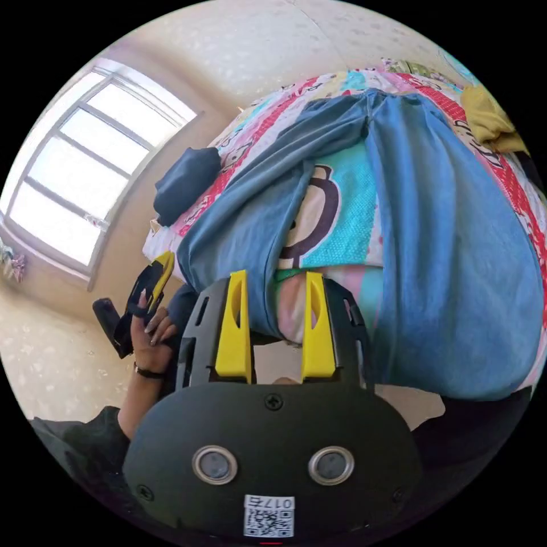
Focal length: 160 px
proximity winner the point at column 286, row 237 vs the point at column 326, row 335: The point at column 326, row 335
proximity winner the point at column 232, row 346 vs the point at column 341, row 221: The point at column 232, row 346
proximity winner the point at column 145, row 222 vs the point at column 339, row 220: The point at column 339, row 220
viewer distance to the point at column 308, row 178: 7.7 inches
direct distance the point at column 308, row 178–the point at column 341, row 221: 3.6 inches
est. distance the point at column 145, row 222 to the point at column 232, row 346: 58.5 inches
